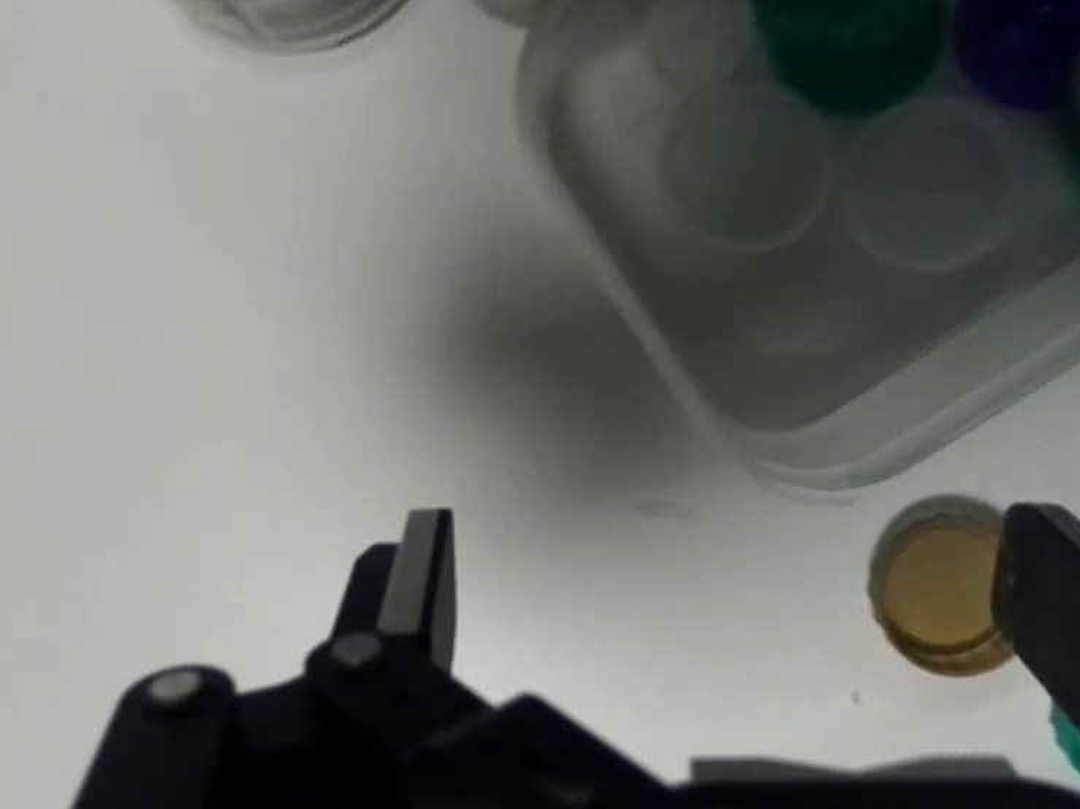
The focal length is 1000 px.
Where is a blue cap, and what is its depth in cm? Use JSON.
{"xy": [1050, 13], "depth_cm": 22.7}
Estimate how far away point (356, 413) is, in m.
0.248
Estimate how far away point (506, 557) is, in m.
0.252
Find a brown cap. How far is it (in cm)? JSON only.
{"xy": [933, 588], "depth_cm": 25.0}
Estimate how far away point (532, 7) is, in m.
0.224
